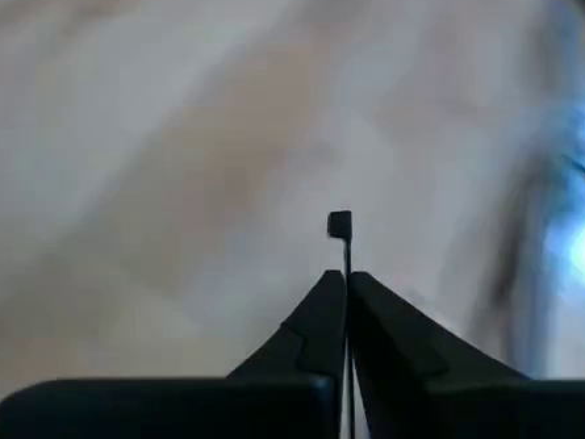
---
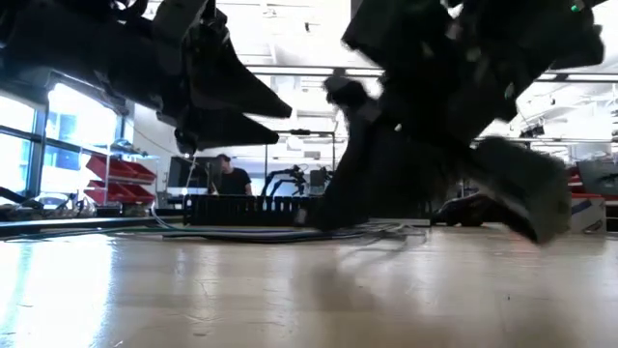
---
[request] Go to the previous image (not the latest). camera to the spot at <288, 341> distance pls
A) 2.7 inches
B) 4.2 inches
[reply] A
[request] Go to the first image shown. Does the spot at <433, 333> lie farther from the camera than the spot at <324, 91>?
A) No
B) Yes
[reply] A
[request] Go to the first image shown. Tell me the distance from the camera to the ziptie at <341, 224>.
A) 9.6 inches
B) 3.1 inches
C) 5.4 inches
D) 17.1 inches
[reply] C
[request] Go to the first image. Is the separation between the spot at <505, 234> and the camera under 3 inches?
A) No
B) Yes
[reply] A
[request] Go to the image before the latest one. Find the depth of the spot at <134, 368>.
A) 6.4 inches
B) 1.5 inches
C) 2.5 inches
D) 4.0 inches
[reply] D
